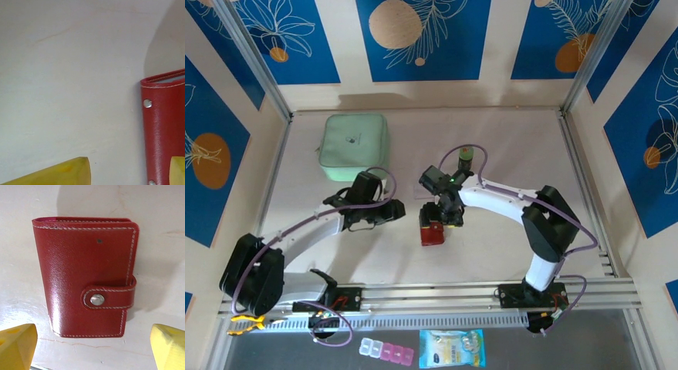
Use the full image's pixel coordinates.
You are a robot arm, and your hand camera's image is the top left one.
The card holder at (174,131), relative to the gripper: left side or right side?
Right
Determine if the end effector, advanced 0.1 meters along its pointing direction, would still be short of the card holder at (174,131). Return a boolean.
False
